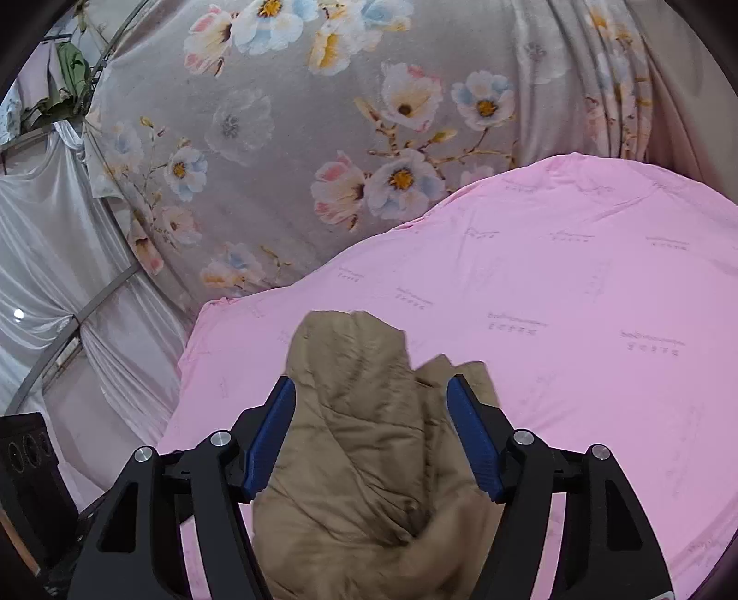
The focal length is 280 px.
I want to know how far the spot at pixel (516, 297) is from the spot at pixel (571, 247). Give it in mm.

About 162 mm.

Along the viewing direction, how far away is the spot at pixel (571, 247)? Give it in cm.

Depth: 41.6 cm.

